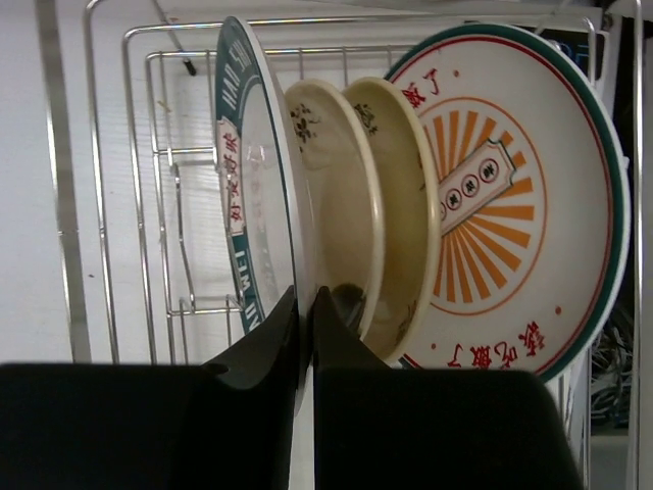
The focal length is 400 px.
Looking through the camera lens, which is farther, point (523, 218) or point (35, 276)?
point (35, 276)

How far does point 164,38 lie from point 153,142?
74mm

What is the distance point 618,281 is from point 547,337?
38 millimetres

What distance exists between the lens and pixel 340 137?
0.571ft

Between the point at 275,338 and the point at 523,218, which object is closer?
the point at 275,338

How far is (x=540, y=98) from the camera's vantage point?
0.156 meters

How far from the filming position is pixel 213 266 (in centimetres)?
29.6

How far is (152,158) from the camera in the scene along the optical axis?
0.943 ft

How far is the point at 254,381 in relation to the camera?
6.4cm

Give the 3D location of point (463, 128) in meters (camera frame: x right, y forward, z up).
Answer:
(0.067, 0.195, 0.060)

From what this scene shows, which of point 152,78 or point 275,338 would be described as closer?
point 275,338

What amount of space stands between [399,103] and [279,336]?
11.7 centimetres

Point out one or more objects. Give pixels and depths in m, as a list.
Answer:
- lettered plate [237,184]: 0.212 m
- sunburst plate [510,204]: 0.177 m

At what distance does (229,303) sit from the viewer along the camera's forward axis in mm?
299

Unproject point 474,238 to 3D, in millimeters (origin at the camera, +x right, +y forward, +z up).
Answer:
(73, 196, 6)

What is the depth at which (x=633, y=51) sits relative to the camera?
295mm

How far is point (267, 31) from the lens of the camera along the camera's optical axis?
283 millimetres

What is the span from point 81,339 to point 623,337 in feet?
1.403
